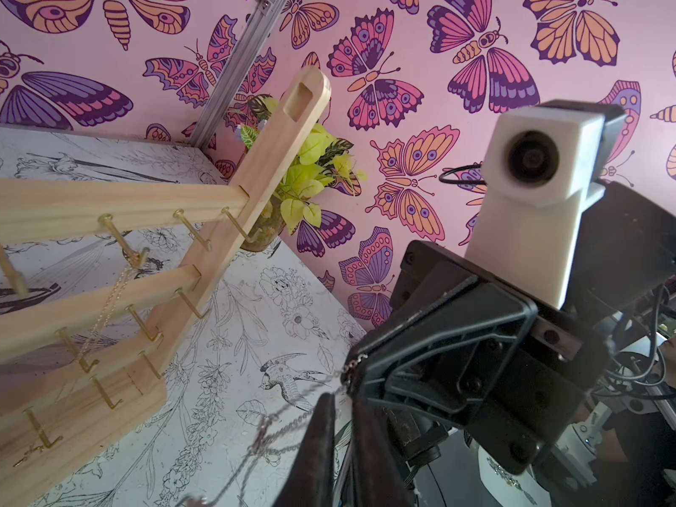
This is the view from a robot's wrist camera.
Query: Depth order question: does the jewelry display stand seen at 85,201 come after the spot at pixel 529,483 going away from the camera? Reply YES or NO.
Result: NO
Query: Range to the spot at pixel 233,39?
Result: I'd estimate 67.4 cm.
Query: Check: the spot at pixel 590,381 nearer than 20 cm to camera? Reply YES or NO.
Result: YES
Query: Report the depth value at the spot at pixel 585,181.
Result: The depth is 11.4 cm.
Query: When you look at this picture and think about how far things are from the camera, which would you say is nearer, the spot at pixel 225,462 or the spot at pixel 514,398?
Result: The spot at pixel 514,398.
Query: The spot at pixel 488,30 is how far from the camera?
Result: Roughly 54.0 cm.
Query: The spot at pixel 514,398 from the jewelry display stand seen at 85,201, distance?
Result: Around 22.5 cm.
